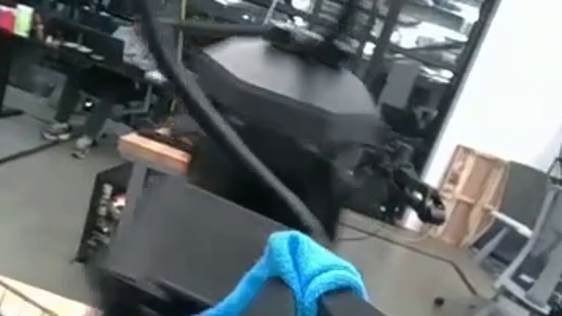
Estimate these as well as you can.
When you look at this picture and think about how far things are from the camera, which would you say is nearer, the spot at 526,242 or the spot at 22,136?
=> spot at 526,242
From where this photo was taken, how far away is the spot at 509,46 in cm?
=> 465
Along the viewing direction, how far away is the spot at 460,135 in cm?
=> 483
